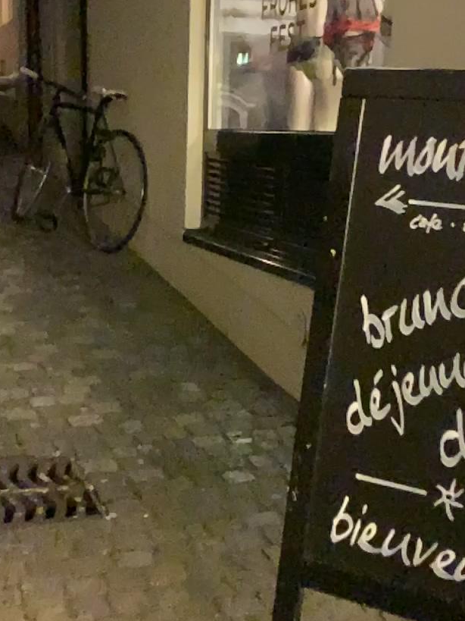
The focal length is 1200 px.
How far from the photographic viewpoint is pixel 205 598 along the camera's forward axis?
2.76 m

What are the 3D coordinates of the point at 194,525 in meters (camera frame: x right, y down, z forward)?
(-0.10, 0.56, 3.15)

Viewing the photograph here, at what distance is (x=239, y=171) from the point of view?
15.8 feet

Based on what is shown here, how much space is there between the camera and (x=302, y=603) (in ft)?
8.80

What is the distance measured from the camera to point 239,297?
15.0 ft

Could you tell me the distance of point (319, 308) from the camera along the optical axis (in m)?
2.26

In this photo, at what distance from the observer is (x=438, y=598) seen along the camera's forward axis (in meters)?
2.12

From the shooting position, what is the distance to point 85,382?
4.31 meters

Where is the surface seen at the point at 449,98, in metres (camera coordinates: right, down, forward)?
(0.39, -0.38, 2.17)

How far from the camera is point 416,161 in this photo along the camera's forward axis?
86.4 inches

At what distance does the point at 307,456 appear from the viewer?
226 cm
